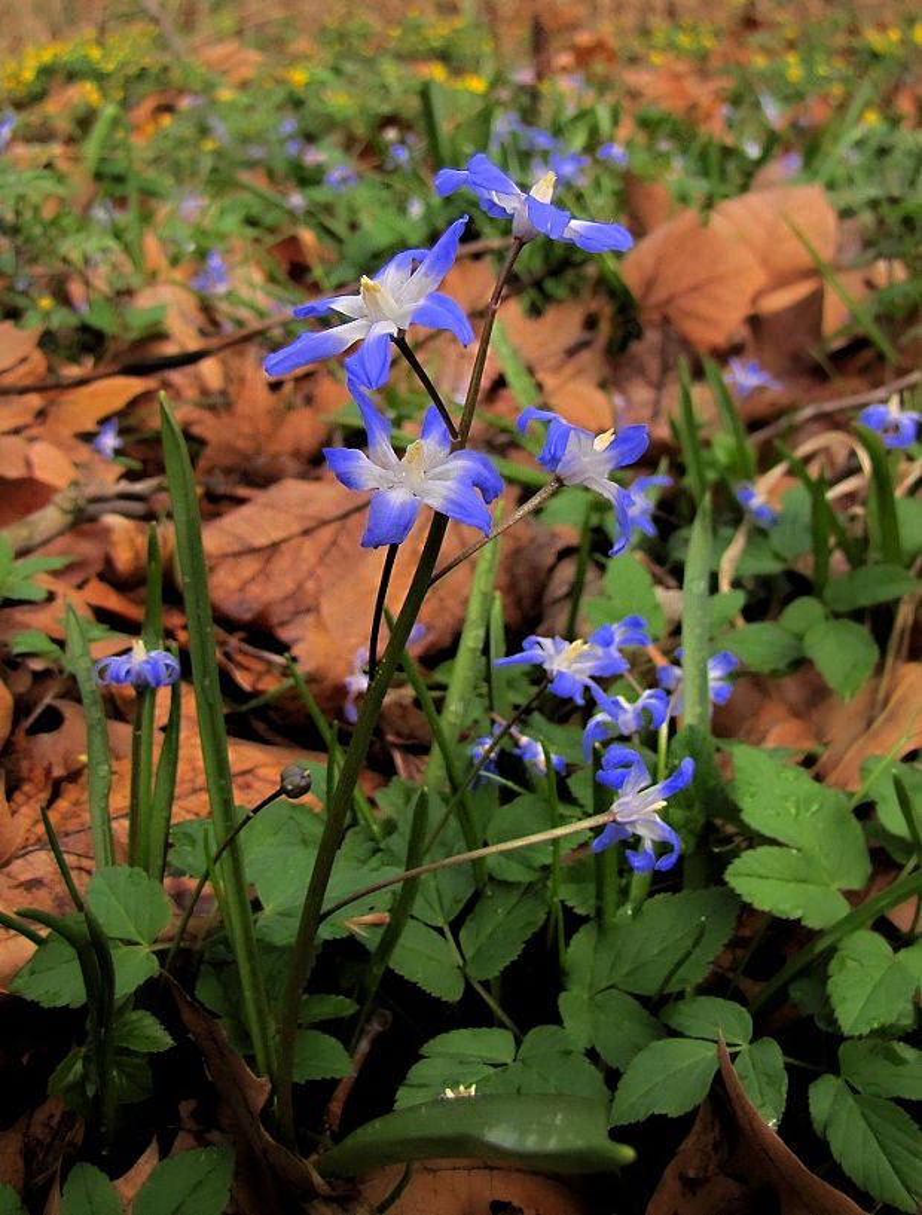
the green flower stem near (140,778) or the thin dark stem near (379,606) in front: thin dark stem
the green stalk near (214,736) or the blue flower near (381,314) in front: blue flower
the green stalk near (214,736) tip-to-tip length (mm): 103
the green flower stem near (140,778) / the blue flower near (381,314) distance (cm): 9.8
